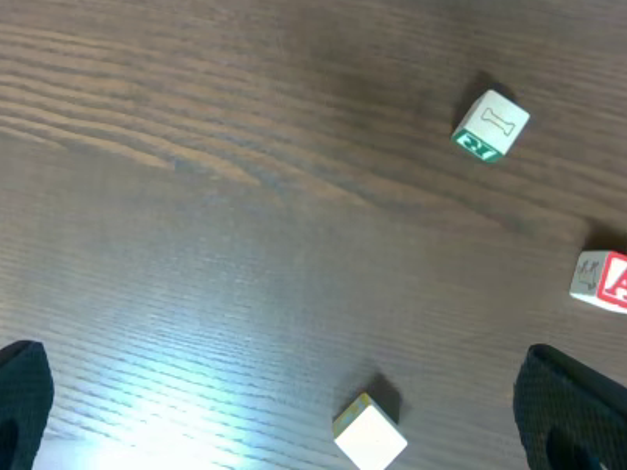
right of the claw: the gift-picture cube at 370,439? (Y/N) Y
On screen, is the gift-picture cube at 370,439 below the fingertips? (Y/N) Y
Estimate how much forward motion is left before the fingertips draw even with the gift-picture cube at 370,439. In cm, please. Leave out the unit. 12.4
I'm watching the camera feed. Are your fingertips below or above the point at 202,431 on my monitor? above
